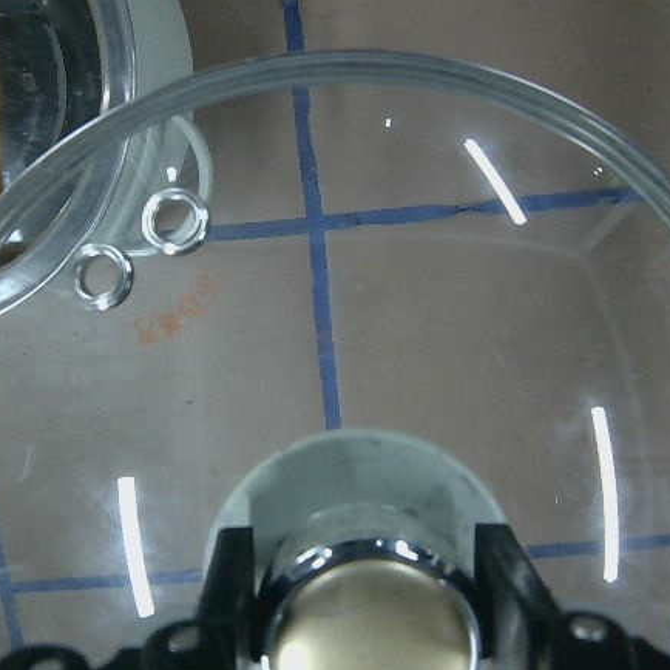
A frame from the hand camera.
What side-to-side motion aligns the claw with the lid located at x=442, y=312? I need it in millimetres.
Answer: right 70 mm
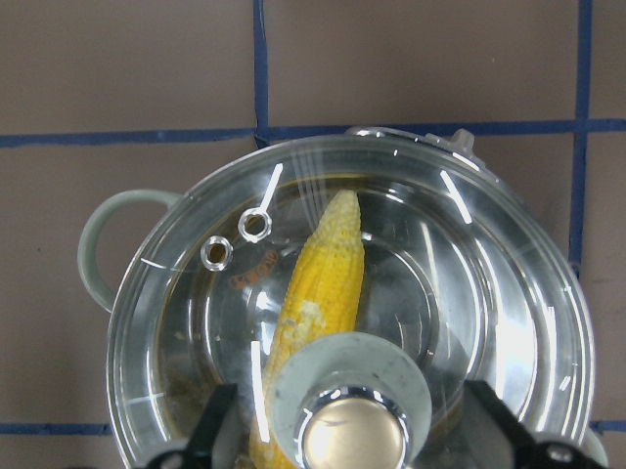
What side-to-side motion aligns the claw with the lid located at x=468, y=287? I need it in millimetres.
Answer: right 87 mm
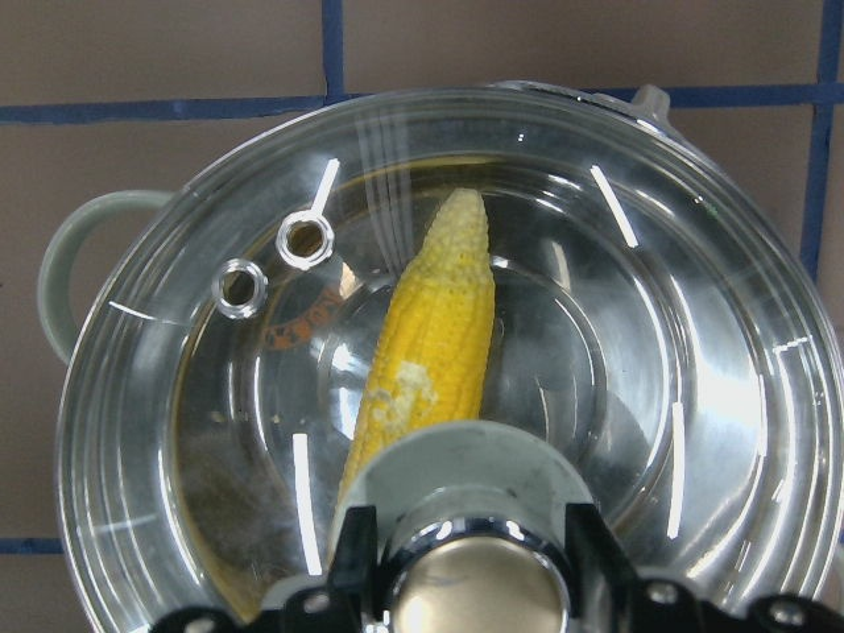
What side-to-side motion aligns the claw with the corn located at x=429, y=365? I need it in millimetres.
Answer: left 10 mm
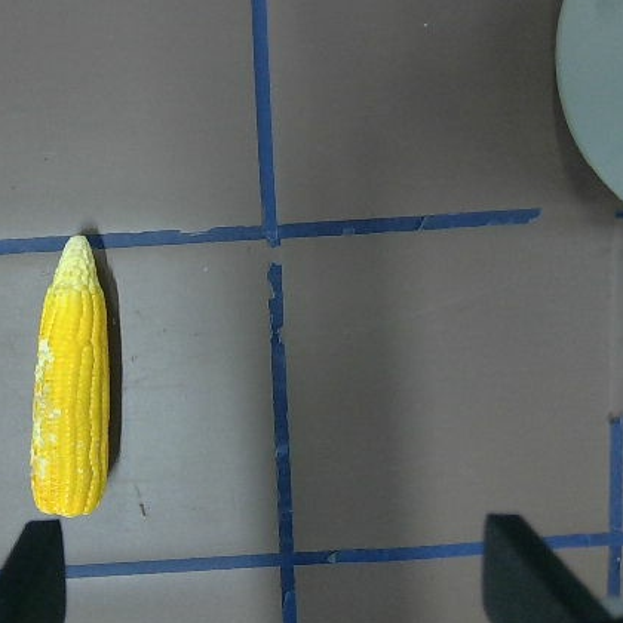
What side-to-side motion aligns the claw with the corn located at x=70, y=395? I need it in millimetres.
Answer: left 107 mm
